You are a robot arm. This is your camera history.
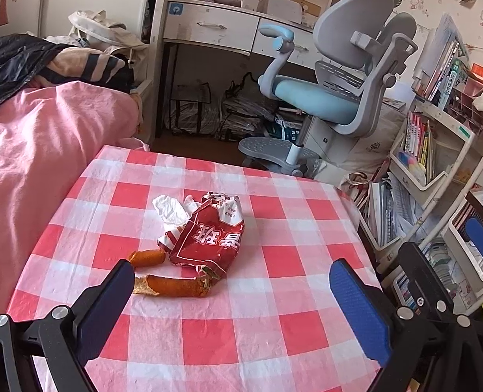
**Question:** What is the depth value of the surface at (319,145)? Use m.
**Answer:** The surface at (319,145) has a depth from the camera of 1.211 m.

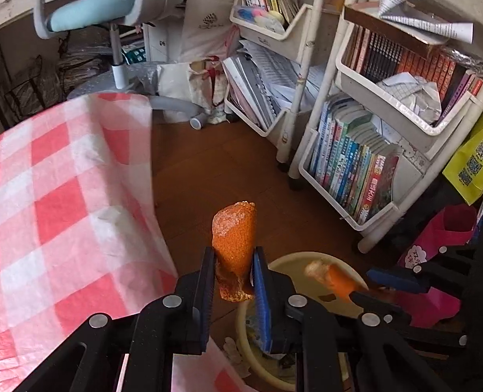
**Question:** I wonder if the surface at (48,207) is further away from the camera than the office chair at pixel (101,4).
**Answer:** no

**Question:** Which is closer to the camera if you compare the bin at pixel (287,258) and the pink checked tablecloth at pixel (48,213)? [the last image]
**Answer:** Between the bin at pixel (287,258) and the pink checked tablecloth at pixel (48,213), the one more in the foreground is the pink checked tablecloth.

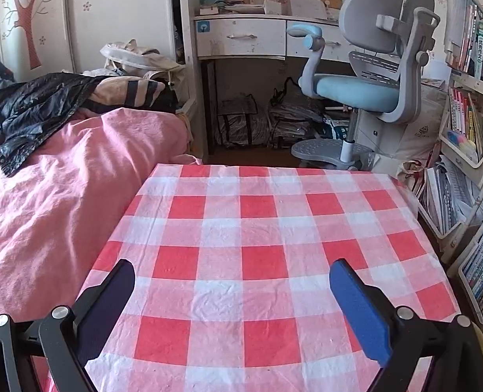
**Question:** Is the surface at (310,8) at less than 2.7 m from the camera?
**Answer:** yes

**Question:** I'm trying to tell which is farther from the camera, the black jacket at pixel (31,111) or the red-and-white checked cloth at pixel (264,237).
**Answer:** Of the pair the black jacket at pixel (31,111) and the red-and-white checked cloth at pixel (264,237), the one farther out is the black jacket.

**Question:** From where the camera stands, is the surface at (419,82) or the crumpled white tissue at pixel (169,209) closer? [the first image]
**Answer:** Looking at the surface at (419,82) and the crumpled white tissue at pixel (169,209), what sits nearer the lens is the crumpled white tissue at pixel (169,209).

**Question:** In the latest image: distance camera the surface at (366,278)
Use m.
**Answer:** The surface at (366,278) is at a depth of 0.272 m.

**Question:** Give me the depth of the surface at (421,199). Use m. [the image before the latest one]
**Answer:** The surface at (421,199) appears at a camera distance of 0.570 m.

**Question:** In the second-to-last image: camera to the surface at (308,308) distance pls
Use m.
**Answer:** The image puts the surface at (308,308) at a depth of 0.076 m.

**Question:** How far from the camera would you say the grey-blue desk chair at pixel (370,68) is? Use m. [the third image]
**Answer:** The scene depth at the grey-blue desk chair at pixel (370,68) is 0.600 m.

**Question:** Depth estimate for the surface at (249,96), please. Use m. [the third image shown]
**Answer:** Seen from the camera, the surface at (249,96) lies at a depth of 1.585 m.

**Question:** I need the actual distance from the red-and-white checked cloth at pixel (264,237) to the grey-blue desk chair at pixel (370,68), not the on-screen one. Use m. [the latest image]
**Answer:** distance from the red-and-white checked cloth at pixel (264,237) to the grey-blue desk chair at pixel (370,68) is roughly 0.642 m

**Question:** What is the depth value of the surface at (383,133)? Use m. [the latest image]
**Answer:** In camera coordinates, the surface at (383,133) has a depth of 0.966 m.

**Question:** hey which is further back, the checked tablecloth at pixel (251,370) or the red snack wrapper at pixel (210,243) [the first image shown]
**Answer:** Between the red snack wrapper at pixel (210,243) and the checked tablecloth at pixel (251,370), the one that lies farther from the camera is the red snack wrapper.

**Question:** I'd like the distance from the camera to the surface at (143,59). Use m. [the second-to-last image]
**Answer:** The scene depth at the surface at (143,59) is 1.045 m.

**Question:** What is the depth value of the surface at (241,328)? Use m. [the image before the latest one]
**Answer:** The depth of the surface at (241,328) is 0.284 m.

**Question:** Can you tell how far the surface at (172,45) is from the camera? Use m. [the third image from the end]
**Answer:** From the lens, the surface at (172,45) is about 1.044 m away.

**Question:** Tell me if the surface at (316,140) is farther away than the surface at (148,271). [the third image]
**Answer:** yes

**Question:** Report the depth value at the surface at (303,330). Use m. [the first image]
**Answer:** From the lens, the surface at (303,330) is about 0.253 m away.

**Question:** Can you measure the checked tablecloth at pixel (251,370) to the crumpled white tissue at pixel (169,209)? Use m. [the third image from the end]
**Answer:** The direct distance between the checked tablecloth at pixel (251,370) and the crumpled white tissue at pixel (169,209) works out to 0.237 m.

